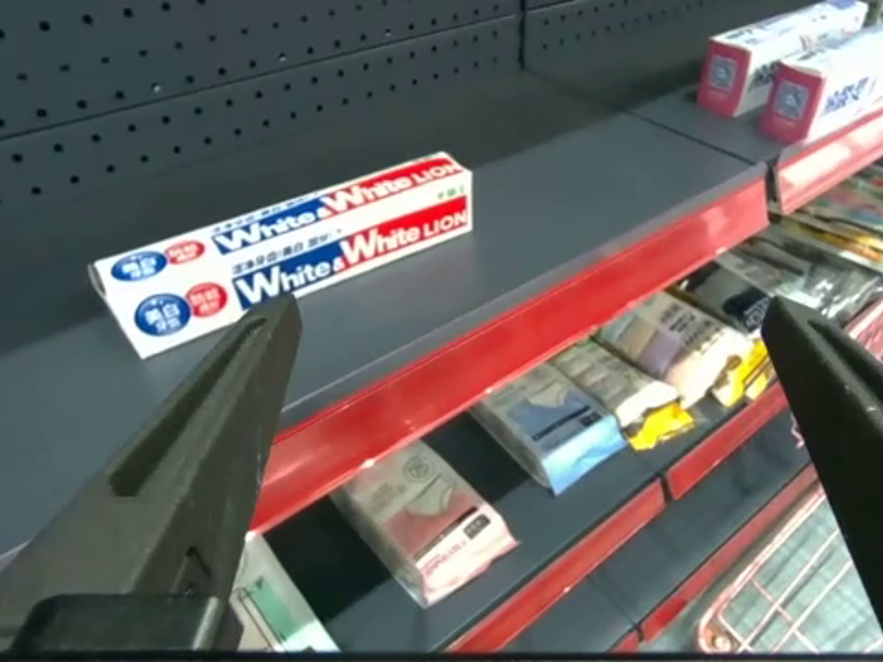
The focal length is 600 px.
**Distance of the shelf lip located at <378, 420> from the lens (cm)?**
28.9

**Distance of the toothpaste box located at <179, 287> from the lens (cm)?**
28.9

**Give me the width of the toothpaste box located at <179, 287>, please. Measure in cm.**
5.0

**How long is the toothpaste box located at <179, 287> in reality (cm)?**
19.6

